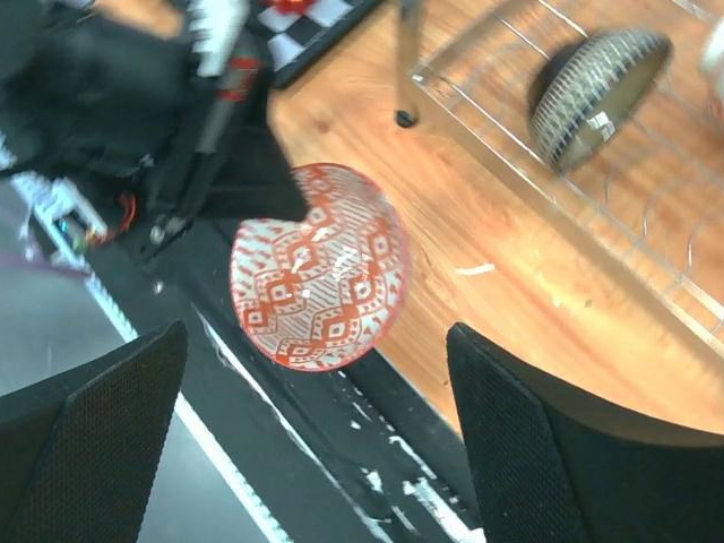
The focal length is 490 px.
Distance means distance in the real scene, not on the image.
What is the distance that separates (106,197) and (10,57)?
0.365m

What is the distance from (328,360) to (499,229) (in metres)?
0.235

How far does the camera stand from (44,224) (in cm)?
47.5

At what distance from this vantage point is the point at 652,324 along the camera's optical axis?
0.405m

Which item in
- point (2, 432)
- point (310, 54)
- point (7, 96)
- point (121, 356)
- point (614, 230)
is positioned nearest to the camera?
point (2, 432)

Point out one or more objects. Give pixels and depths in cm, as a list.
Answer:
- red patterned bowl [318,266]: 31.9 cm
- dark striped bowl [601,96]: 32.7 cm

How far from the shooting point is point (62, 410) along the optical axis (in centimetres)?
8.0

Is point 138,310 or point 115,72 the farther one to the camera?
point 138,310

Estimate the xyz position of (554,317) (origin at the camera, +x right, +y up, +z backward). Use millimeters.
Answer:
(160, -38, -413)

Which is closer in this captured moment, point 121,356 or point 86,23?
point 121,356

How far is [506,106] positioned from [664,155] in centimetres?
14.7

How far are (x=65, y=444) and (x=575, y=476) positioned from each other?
8.3 cm

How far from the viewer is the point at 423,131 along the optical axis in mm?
479

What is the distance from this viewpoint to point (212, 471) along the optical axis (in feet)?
1.286

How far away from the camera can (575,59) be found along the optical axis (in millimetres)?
341

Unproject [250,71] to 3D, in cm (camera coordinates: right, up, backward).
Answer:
(-4.7, 8.4, -20.1)

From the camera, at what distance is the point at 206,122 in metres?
0.209

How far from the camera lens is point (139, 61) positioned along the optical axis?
7.85 inches
